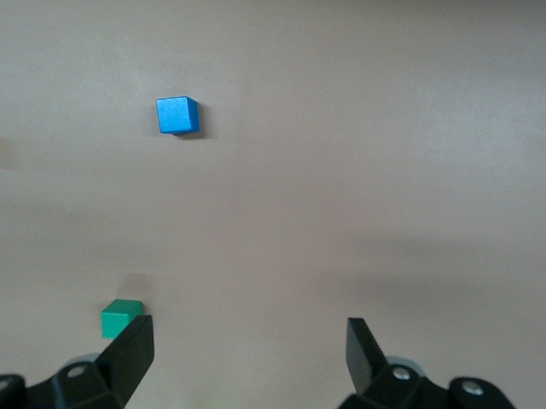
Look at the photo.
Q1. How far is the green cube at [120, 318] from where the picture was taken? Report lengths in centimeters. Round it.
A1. 55 centimeters

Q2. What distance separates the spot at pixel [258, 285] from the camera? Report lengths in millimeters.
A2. 583 millimeters

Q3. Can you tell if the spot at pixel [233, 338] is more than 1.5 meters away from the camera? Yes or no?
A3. no

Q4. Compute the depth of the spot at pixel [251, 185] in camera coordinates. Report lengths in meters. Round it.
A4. 0.55 meters

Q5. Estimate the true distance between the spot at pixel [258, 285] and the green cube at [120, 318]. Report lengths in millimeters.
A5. 240 millimeters

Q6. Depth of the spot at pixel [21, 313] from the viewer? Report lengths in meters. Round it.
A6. 0.61 meters

